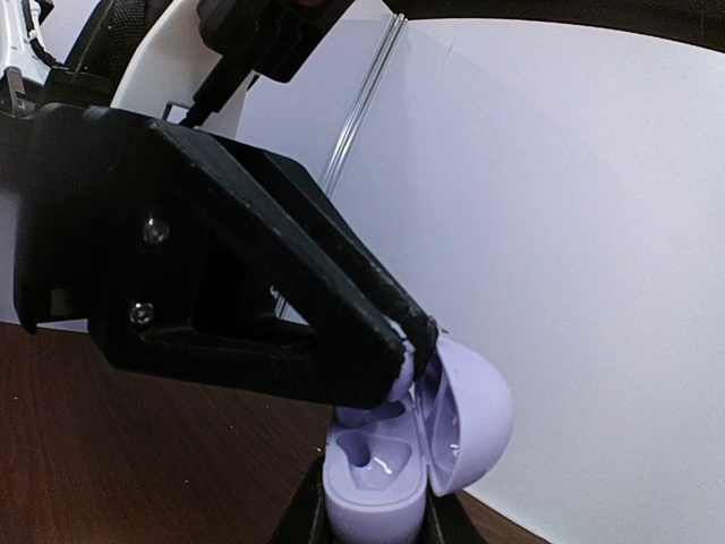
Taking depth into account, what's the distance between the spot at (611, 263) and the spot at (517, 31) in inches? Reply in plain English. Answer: Somewhere around 22 in.
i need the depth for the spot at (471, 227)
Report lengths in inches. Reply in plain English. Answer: Looks like 28 in.
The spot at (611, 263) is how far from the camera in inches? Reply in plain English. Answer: Somewhere near 21 in.
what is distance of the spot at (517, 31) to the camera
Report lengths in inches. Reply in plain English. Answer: Approximately 28 in.
